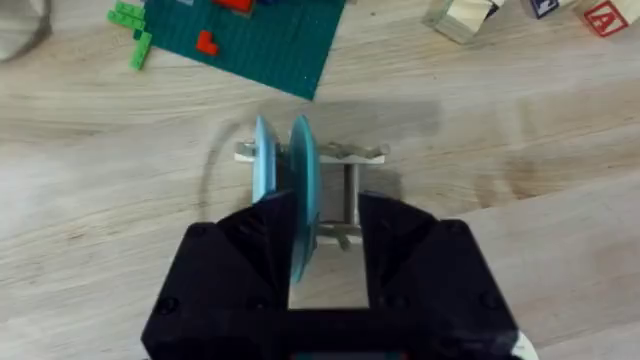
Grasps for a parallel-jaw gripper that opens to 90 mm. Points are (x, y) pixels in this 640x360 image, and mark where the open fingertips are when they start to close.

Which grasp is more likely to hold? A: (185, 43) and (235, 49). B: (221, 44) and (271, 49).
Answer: A

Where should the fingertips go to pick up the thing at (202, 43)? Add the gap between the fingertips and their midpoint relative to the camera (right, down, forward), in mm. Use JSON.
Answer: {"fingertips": [[189, 58], [228, 34]], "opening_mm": 39, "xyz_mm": [-99, -110, 314]}

